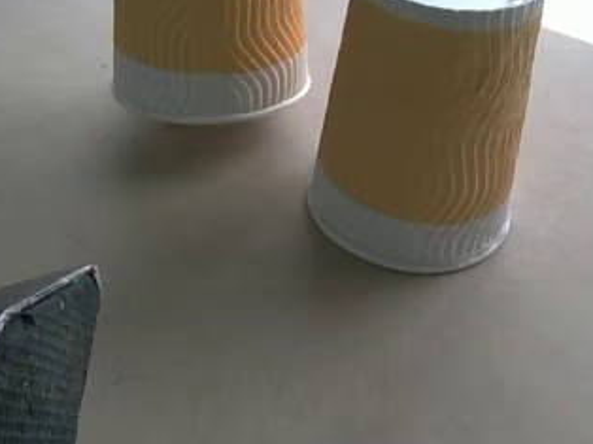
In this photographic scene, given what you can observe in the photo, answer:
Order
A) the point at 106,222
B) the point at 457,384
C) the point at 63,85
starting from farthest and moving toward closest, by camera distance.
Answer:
1. the point at 63,85
2. the point at 106,222
3. the point at 457,384

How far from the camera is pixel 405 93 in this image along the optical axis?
0.686ft

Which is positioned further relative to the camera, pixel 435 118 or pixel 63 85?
pixel 63 85

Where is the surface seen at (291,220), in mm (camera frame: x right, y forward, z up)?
(-2, 245, 1)

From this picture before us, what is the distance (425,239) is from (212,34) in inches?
4.02

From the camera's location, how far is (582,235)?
240mm

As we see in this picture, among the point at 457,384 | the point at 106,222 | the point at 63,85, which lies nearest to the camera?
the point at 457,384

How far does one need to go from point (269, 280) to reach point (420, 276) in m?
0.05

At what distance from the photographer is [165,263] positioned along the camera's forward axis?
0.757 feet

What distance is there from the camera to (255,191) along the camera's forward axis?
25.6 centimetres

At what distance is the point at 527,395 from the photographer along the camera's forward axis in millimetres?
197

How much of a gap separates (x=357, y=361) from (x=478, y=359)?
1.31 inches

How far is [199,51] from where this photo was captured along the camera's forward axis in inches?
10.21

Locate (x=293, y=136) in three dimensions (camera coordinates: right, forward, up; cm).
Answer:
(-0.1, 28.0, 3.2)

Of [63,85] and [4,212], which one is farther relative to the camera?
[63,85]

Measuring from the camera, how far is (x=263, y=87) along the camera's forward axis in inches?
10.77

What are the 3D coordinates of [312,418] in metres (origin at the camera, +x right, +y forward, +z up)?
(0.004, 0.191, -0.050)

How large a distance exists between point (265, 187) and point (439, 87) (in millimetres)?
77

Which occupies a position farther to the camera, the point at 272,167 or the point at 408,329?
the point at 272,167

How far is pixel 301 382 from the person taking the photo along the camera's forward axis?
0.653ft

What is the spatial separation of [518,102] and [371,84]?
44 millimetres

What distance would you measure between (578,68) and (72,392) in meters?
0.29

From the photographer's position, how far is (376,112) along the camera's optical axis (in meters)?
0.22
